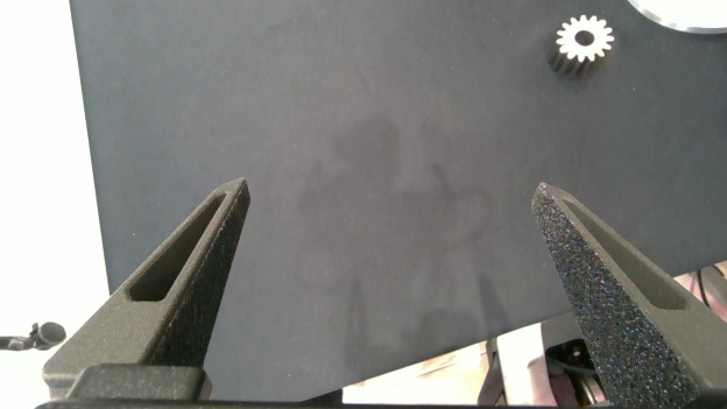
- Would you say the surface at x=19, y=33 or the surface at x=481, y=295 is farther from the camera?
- The surface at x=19, y=33.
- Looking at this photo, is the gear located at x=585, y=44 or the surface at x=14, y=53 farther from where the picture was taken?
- The surface at x=14, y=53.
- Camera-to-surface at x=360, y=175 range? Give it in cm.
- About 33.2cm.
